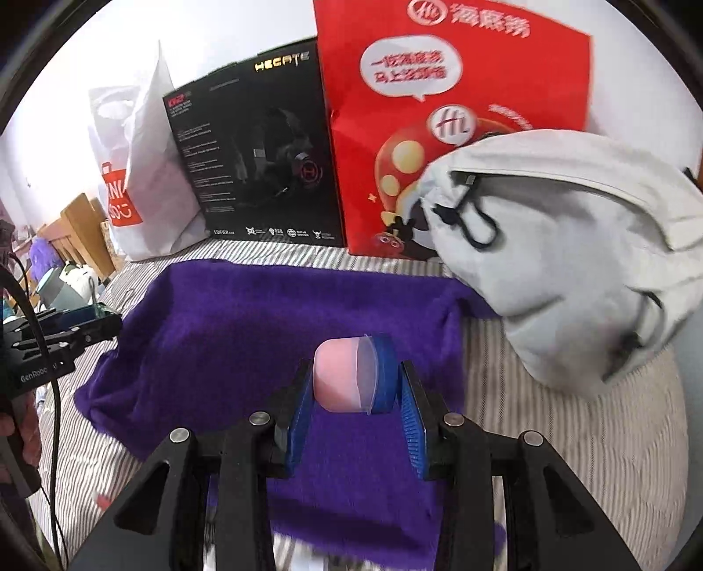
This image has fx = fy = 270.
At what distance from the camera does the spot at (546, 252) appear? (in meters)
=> 0.135 meters
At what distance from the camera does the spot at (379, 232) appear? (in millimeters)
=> 267 millimeters
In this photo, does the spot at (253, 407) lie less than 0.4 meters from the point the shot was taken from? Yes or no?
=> yes
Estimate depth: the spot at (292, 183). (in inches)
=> 10.5 inches
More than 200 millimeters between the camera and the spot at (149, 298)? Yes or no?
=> yes
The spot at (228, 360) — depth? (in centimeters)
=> 22.7 centimeters
